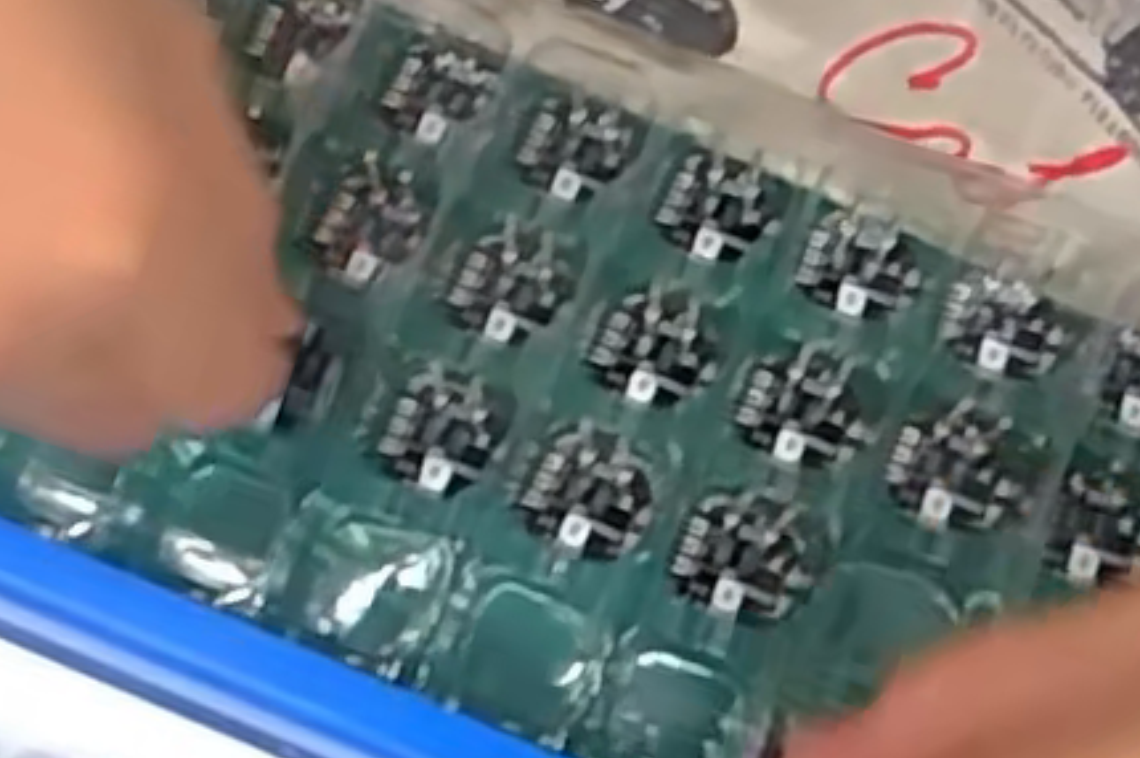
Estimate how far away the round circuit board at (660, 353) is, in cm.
30.7
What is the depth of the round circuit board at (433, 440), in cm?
30.0
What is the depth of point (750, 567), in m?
0.29
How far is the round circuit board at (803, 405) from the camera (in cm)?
30.5
